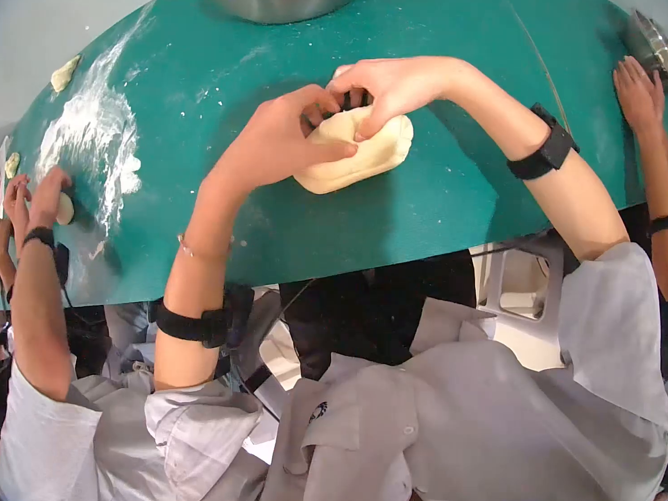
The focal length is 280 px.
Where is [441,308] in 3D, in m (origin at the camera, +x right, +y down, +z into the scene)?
(0.170, 0.094, 0.412)

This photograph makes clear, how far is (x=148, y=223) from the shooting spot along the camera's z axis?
31.9 centimetres

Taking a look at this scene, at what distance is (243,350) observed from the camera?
25.60 inches

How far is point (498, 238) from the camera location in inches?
12.07

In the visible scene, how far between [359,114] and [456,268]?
0.341m

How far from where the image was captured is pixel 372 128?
0.235 meters

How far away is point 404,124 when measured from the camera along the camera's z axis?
0.819ft

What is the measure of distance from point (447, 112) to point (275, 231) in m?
0.254

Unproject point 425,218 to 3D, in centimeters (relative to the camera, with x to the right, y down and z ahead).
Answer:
(10.5, -3.6, 30.5)

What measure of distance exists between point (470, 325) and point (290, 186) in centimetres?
33.8

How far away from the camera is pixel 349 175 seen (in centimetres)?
25.0

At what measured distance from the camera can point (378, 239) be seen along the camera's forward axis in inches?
12.12

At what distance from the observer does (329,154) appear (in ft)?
0.791

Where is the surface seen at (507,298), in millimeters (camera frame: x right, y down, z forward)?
(676, 197, 918)

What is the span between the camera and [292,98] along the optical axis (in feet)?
0.728
